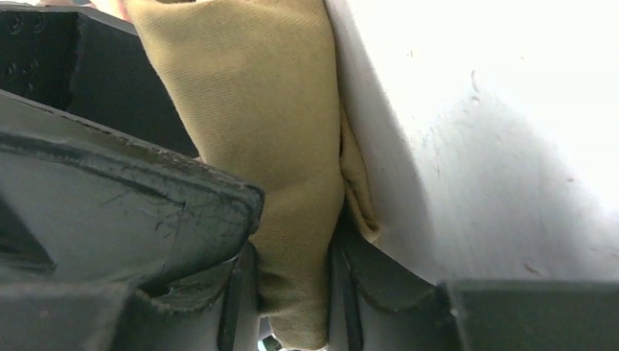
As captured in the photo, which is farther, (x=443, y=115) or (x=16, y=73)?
(x=16, y=73)

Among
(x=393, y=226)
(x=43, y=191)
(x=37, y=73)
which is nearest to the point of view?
(x=43, y=191)

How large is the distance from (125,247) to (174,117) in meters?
0.089

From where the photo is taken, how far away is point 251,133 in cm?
8.8

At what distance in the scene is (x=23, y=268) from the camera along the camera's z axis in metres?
0.068

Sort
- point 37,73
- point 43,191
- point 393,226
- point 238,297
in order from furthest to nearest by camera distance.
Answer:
point 37,73
point 393,226
point 238,297
point 43,191

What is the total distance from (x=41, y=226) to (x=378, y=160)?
0.068 m

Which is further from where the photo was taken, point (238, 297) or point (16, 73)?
point (16, 73)

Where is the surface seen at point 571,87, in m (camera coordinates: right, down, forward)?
(0.027, -0.009, 0.043)

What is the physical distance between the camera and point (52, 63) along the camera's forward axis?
137 mm

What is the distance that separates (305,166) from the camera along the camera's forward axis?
0.305 feet

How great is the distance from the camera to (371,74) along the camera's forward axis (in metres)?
0.081

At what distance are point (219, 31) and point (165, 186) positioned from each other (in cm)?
3.7

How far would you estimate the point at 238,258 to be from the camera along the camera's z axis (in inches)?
3.57

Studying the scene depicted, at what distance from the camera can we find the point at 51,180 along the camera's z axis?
0.062 metres

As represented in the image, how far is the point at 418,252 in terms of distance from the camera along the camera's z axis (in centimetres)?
10.1

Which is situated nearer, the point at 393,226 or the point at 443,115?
the point at 443,115

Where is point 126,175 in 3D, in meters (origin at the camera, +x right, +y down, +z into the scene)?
(-0.028, 0.000, 0.063)

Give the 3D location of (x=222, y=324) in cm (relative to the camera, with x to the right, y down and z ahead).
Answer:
(-1.4, 2.5, 6.9)

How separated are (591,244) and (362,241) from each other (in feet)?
0.201

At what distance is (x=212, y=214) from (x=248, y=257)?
0.109ft

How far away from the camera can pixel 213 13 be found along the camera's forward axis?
3.25 inches
